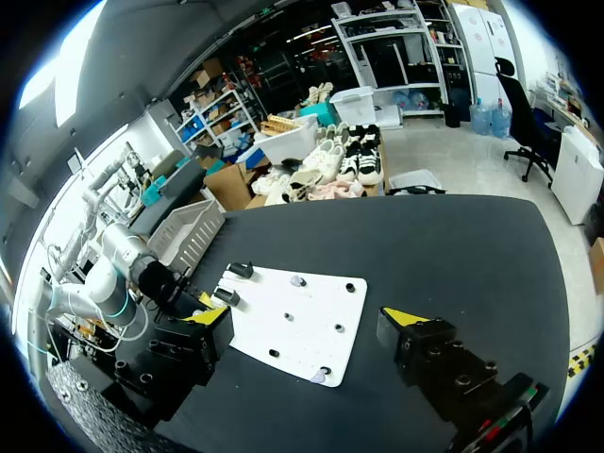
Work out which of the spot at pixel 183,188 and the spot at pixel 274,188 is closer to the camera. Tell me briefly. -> The spot at pixel 274,188 is the nearer one.
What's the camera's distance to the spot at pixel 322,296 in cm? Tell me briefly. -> Around 28.5 centimetres.
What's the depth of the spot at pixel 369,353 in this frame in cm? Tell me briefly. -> That's 21.2 centimetres.
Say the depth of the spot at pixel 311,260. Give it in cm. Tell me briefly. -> The spot at pixel 311,260 sits about 35.0 centimetres away.
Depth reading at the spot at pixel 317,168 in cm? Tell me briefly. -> The depth is 91.3 centimetres.
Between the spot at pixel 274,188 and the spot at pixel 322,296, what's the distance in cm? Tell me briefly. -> Roughly 84.1 centimetres in a straight line.
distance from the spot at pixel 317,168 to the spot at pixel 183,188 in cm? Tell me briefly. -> I'd say 103.0 centimetres.
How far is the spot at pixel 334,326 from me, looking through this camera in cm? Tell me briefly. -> 24.7 centimetres from the camera.
